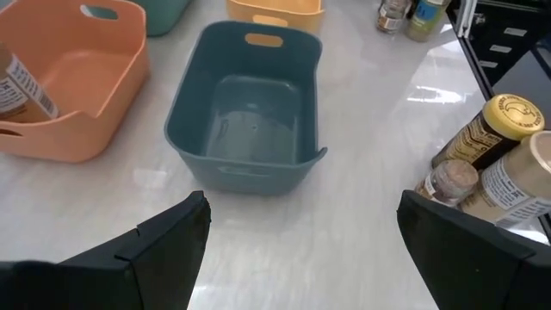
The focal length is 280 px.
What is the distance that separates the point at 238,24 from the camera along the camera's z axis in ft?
1.11

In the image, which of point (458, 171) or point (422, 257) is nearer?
point (422, 257)

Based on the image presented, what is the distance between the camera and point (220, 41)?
0.35 m

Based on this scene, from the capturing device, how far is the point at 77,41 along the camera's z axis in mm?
374

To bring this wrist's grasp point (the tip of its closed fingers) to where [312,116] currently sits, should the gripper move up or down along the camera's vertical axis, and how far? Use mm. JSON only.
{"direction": "up", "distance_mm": 65}

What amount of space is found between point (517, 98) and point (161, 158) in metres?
0.37

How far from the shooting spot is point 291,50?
0.36 meters

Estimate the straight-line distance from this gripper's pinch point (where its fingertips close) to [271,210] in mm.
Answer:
188

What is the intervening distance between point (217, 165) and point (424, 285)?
0.23m

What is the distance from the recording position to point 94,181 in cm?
28.9

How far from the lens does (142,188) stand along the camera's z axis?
291 millimetres

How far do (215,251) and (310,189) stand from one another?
0.12 metres

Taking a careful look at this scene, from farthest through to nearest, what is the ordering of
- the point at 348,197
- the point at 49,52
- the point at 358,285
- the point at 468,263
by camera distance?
1. the point at 49,52
2. the point at 348,197
3. the point at 358,285
4. the point at 468,263

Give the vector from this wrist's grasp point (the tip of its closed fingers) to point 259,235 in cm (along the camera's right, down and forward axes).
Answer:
(-2.8, 5.8, 16.7)

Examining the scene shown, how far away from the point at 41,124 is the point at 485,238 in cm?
29.4

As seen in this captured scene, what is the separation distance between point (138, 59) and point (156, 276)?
1.087ft

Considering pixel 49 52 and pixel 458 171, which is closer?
pixel 458 171

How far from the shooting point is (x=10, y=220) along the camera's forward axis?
0.26 metres

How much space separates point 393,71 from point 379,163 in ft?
0.64

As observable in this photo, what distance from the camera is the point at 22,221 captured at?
259mm

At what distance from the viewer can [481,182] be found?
273mm

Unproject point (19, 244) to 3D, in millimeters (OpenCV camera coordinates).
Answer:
(-232, 78, 247)

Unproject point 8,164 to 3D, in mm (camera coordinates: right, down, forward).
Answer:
(-283, 8, 289)

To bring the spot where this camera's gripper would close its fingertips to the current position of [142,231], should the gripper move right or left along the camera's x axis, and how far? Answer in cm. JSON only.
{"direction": "left", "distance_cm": 4.5}

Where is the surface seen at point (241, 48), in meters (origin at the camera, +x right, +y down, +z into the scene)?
(-0.047, -0.141, 0.359)

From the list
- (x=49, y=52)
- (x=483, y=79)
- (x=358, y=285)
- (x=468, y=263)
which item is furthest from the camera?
(x=483, y=79)

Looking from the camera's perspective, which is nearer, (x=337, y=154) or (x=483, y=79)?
(x=337, y=154)
